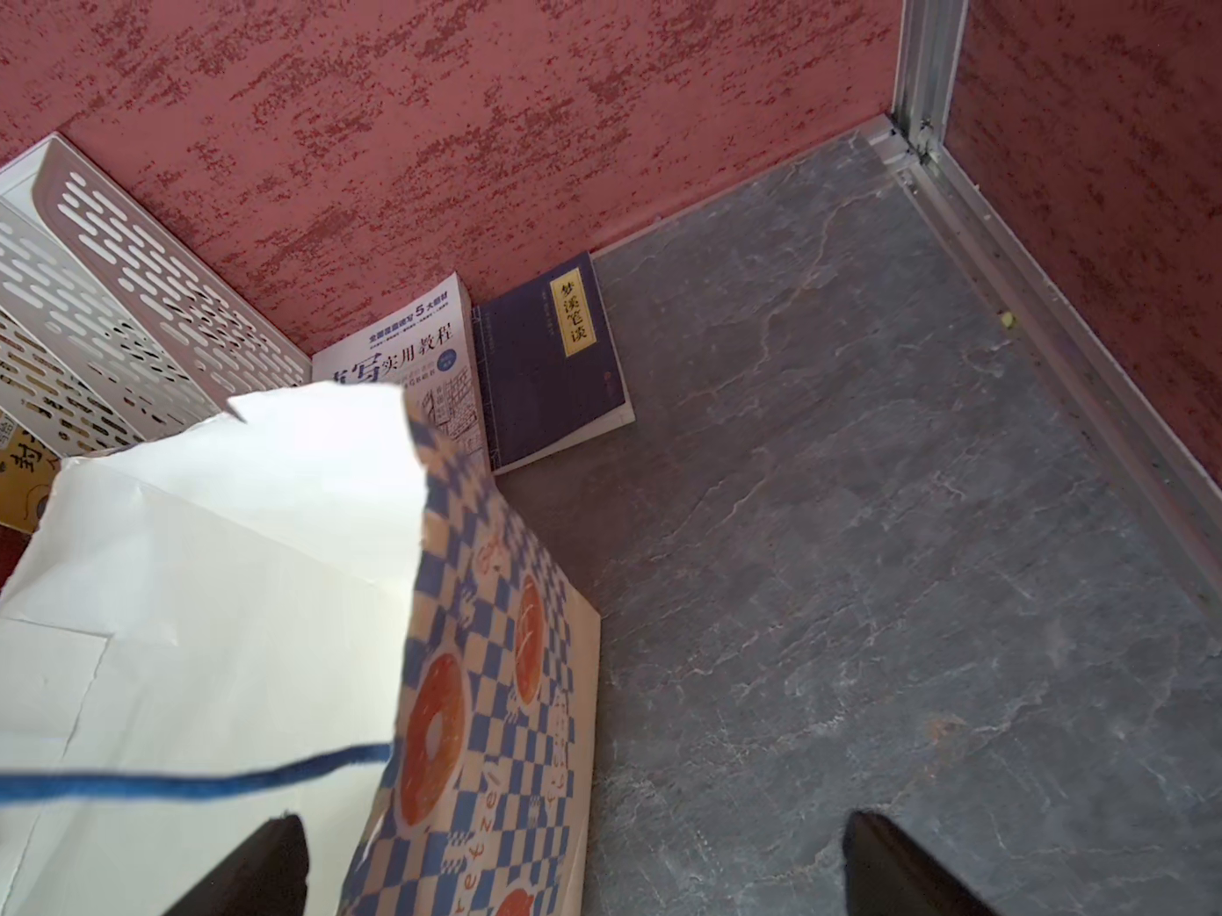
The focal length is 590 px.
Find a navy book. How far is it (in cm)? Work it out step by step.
Position in the image: (549, 371)
Opposite edges: (478, 380), (613, 344)
Size in the image = sqrt((613 - 478)**2 + (380 - 344)**2) = 140 px
Actual size ~ 13.0 cm
Distance from the camera = focal length * actual size / size in the image = 590 * 13.0 / 140 = 54.8 cm
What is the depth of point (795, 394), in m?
0.44
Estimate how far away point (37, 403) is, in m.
0.52
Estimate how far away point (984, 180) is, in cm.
49.6
